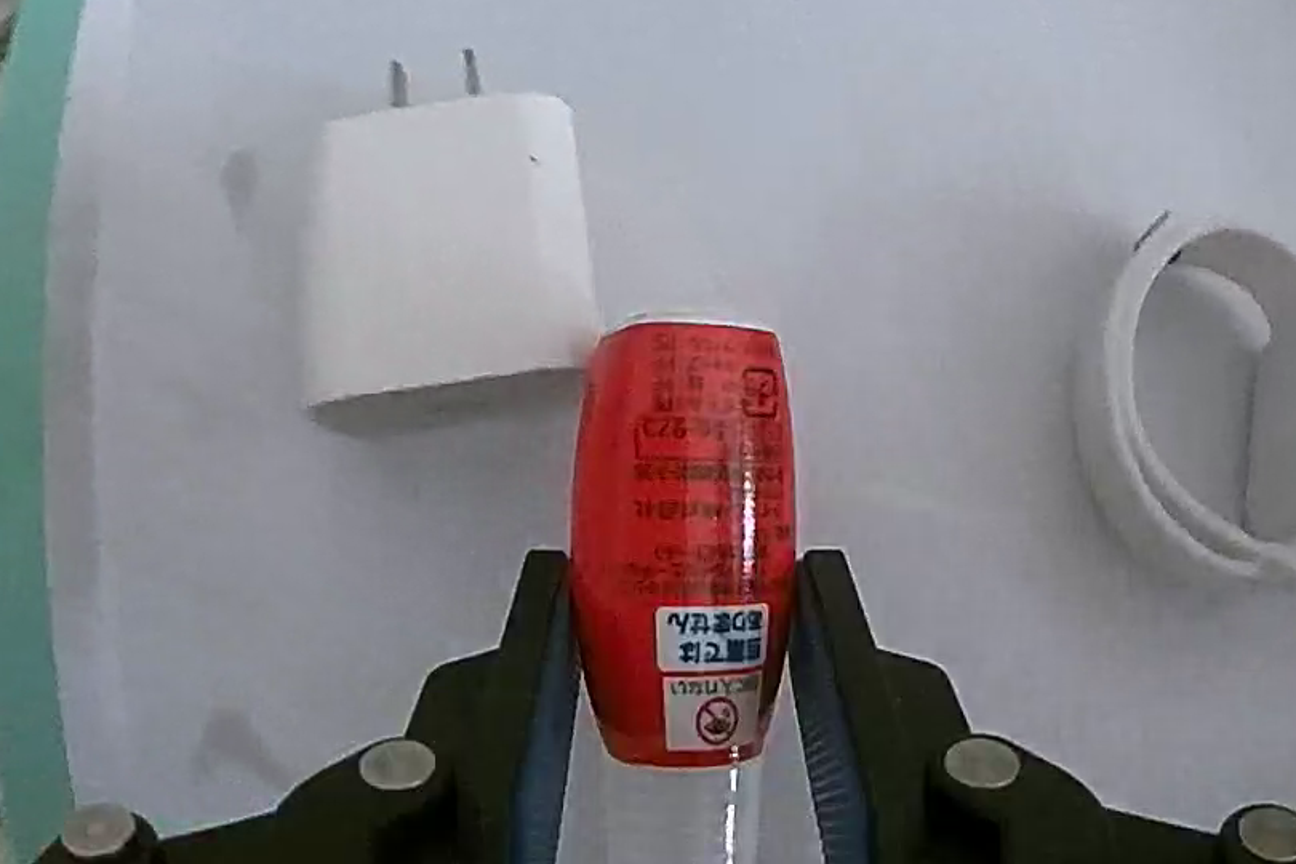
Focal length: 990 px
Pushing the charger over toward the red bottle at [679, 528]: right or left, camera view?
Answer: Right.
If the gripper were directly over the charger but should be over the red bottle at [679, 528], which way should it shift to correct the error, left or right?
Answer: Right.
If a banner gradually covered the image from the bottom up, which of the red bottle at [679, 528] or the charger would be hidden first?
Answer: The red bottle.
Would it be wrong to say the part of the teal-rimmed tray at [39, 256] is in the left half of the picture?
Answer: No.
